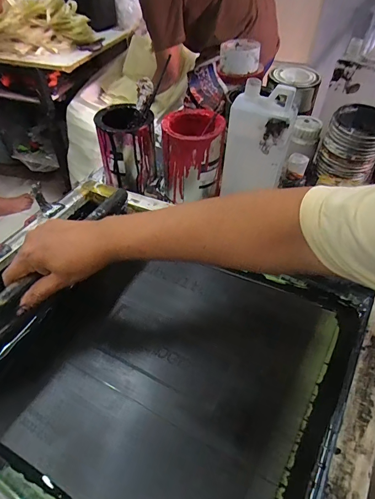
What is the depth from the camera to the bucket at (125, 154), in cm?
66.5
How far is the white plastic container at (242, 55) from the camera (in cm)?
72.0
